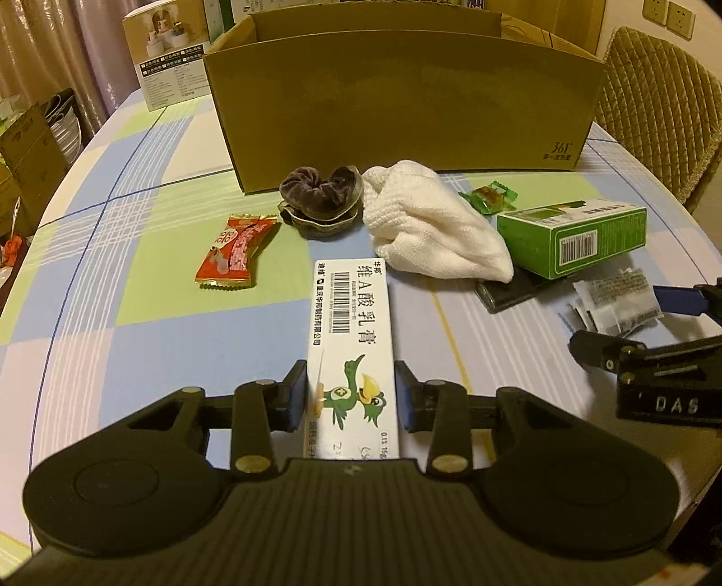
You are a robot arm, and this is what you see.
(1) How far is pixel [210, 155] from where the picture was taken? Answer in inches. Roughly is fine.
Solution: The depth is 13 in.
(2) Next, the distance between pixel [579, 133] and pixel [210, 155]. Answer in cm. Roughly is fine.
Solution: Best guess: 39 cm.
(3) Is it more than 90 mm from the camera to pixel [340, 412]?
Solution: yes
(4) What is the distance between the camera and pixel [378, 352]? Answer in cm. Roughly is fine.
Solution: Roughly 15 cm.
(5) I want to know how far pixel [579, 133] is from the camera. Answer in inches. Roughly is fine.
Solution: Pixel [579, 133] sits about 10 in away.
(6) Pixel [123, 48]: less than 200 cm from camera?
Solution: yes
